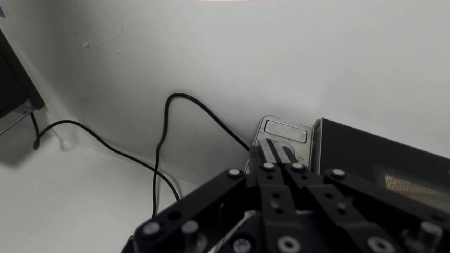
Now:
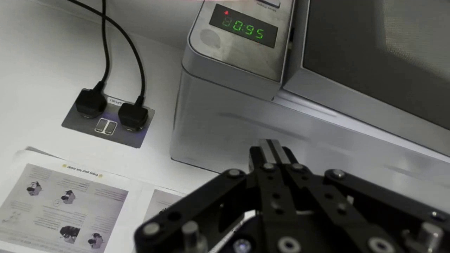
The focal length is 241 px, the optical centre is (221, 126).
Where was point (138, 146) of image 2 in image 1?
out of view
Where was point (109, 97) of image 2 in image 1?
hidden
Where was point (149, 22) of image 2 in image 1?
[192, 173]
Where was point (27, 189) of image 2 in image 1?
out of view
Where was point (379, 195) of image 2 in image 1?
on the gripper
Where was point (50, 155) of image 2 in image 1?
out of view
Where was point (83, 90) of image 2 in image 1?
[131, 239]
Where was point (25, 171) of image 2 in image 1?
out of view
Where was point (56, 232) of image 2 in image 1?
out of view
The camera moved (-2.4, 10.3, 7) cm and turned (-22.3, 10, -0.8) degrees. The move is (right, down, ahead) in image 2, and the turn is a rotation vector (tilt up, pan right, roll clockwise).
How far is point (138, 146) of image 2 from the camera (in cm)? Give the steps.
Match in image 1: out of view, so can't triangulate
Estimated depth ≈ 46.2 cm
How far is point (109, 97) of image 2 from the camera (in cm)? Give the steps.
Match in image 1: hidden, so can't triangulate
Estimated depth ≈ 48.5 cm
